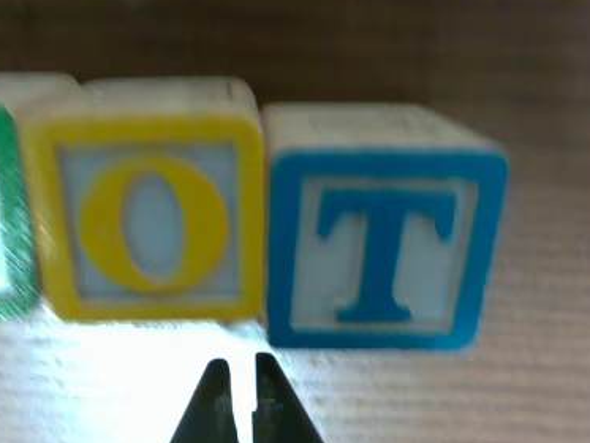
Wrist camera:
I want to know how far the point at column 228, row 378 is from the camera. Roughly 8.5 centimetres.
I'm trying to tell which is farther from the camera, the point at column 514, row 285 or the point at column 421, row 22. The point at column 514, row 285 is the more distant one.
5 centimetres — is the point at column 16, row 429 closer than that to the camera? no
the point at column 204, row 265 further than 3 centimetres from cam yes
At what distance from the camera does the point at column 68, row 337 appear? Maybe 10.3 centimetres.
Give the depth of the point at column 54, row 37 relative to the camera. Looks like 8.2 centimetres.
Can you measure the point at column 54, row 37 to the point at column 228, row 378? Close to 6.5 centimetres.
